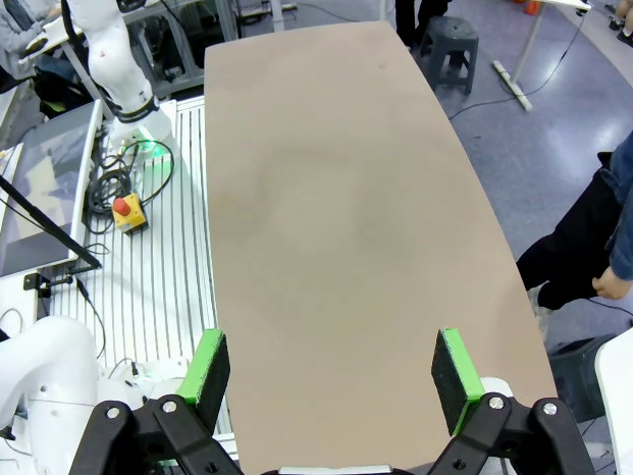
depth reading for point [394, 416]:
570 mm
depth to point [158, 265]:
869 mm
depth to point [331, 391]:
595 mm
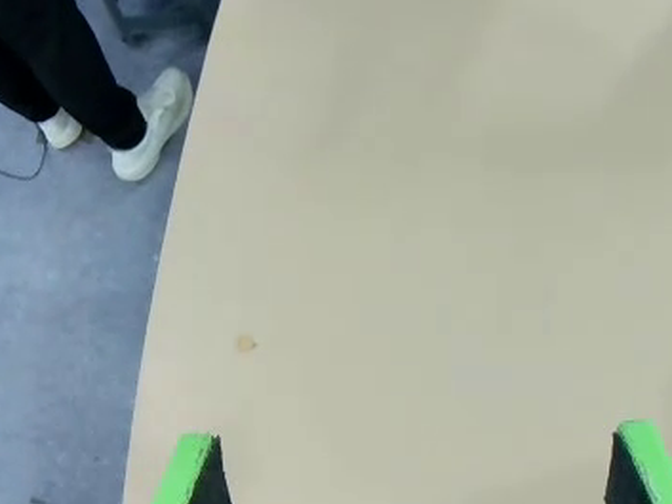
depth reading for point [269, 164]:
676 mm
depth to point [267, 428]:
609 mm
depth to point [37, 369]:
1642 mm
